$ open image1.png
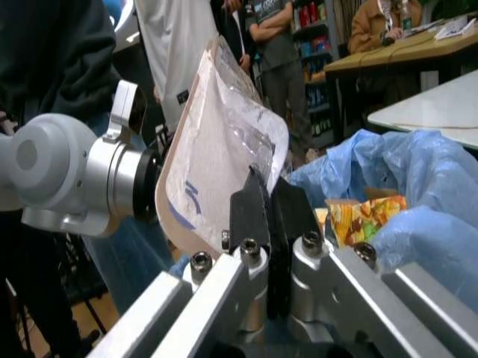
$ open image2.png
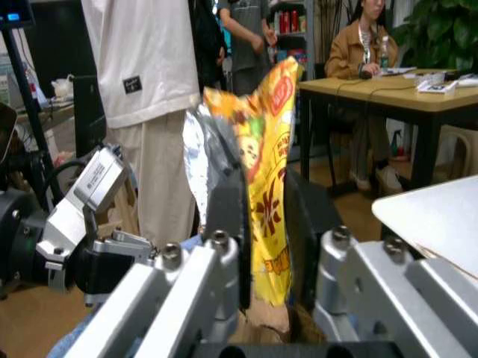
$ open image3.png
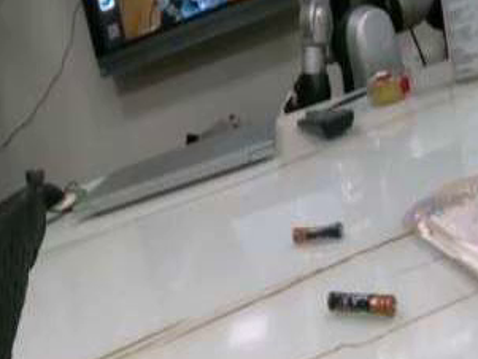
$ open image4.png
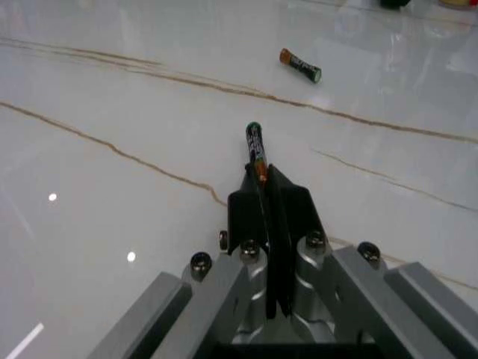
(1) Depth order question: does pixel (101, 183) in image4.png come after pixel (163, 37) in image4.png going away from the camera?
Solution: No.
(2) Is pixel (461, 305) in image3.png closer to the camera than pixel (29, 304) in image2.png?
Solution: Yes.
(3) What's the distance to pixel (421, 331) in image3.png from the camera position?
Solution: 0.29 meters.
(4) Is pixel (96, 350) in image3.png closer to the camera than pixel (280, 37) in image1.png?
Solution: Yes.
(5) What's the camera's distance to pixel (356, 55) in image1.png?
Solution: 1.65 meters.
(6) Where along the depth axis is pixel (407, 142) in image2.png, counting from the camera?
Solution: 2.23 meters.
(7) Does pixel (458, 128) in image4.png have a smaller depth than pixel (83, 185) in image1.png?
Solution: Yes.
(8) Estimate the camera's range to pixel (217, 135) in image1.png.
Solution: 0.16 meters.
